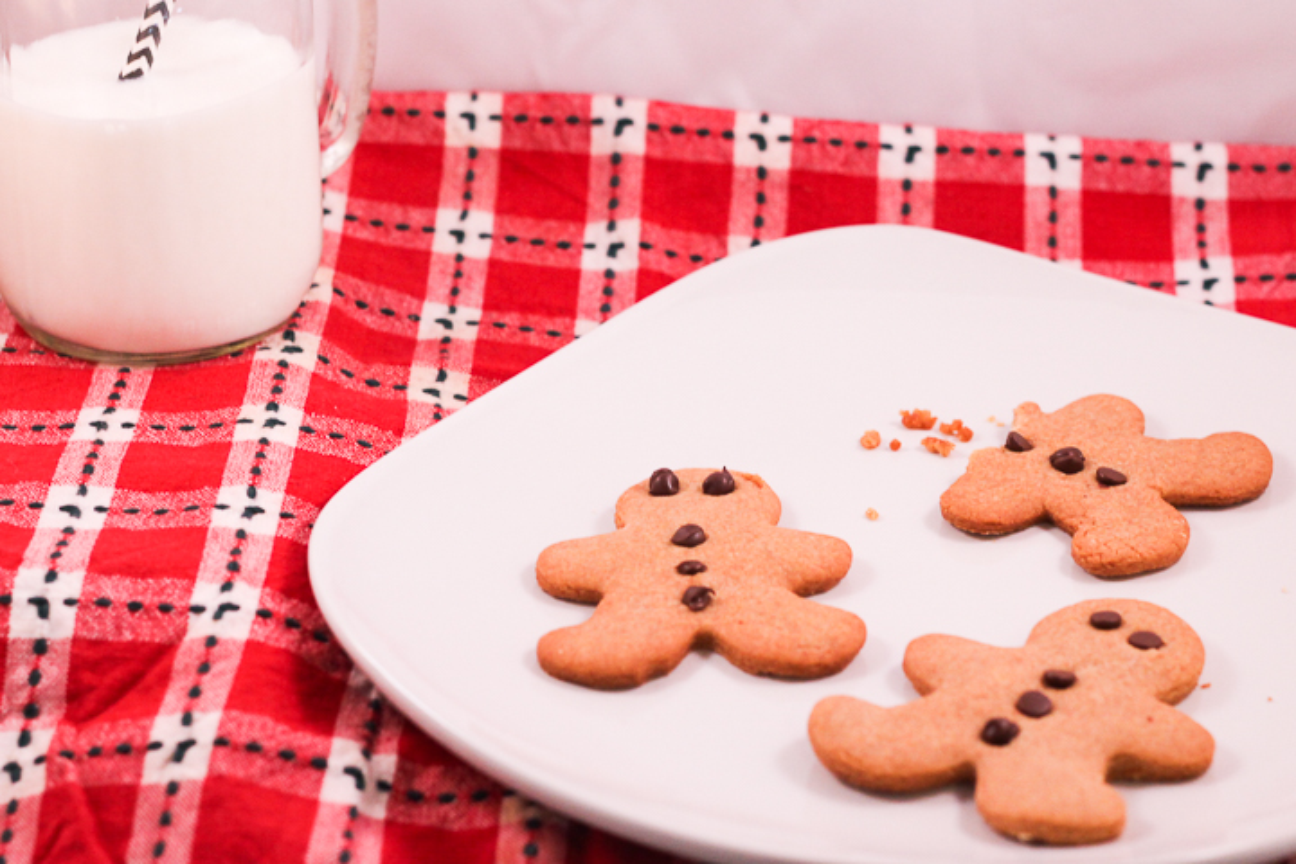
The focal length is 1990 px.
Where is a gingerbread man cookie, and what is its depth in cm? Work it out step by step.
Location: (1034, 722)
Edge pixels: (818, 755), (1192, 690)
Span in the image = √((1192 - 818)² + (755 - 690)²) = 380 px
Physical span ≈ 8.0 cm
Depth = focal length × physical span / span in the image = 1990 × 8.0 / 380 = 41.9 cm
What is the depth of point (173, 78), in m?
0.51
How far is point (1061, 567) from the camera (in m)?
0.49
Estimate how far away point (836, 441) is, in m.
0.54
